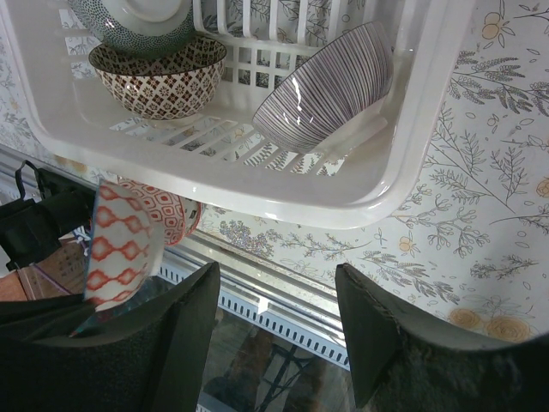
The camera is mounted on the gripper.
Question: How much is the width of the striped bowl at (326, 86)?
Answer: I'd say 46 millimetres.

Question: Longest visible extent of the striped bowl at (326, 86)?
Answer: close to 100 millimetres

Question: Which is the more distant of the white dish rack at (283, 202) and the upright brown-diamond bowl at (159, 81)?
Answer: The upright brown-diamond bowl is more distant.

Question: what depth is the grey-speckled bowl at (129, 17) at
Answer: Estimated at 255 millimetres.

